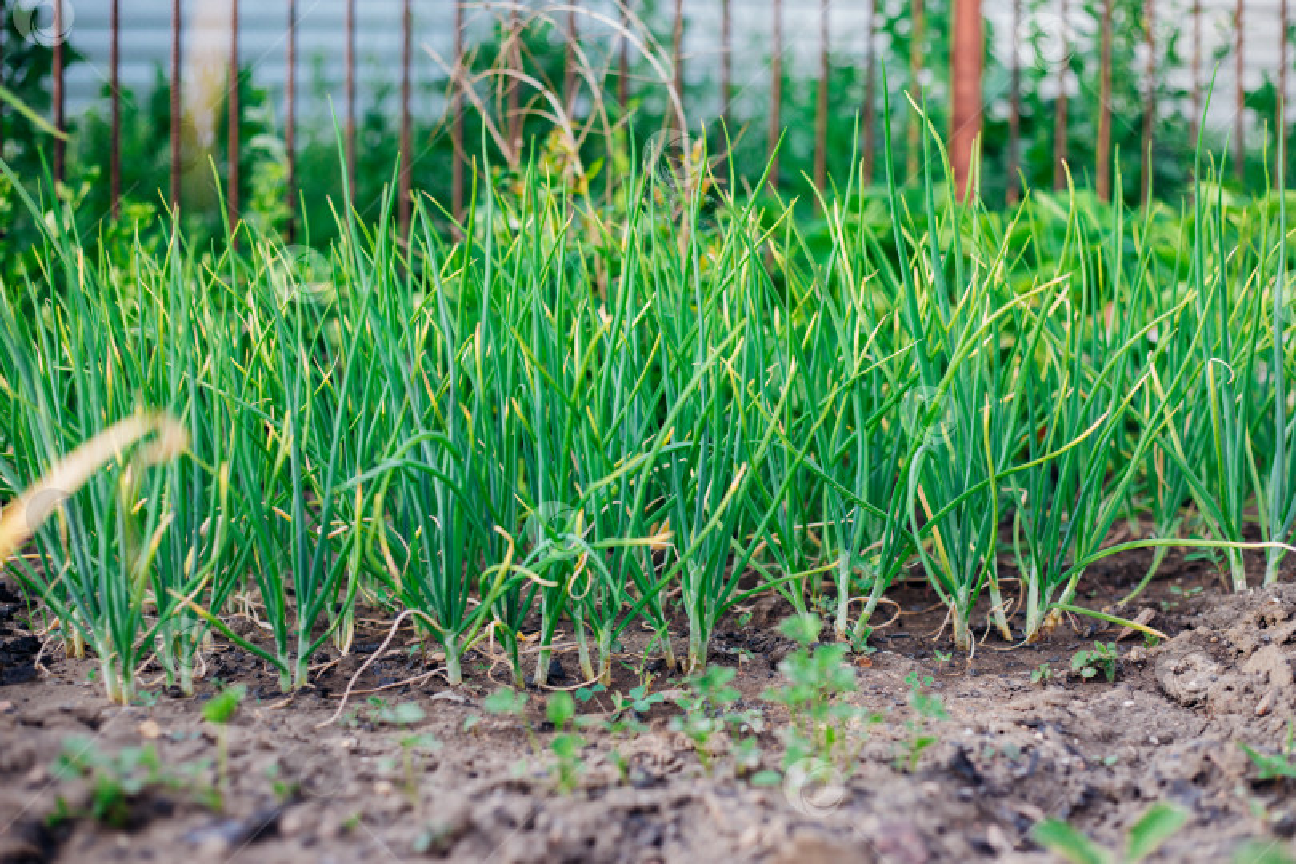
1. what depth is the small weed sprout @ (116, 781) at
about 60.8 cm
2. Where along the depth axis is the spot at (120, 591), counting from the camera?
about 73.7 cm
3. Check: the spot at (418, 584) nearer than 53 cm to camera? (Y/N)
N
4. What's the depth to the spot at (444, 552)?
about 81.2 cm
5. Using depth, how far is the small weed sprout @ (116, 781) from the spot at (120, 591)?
about 15.8 cm
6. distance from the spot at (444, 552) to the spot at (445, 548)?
about 0.4 cm
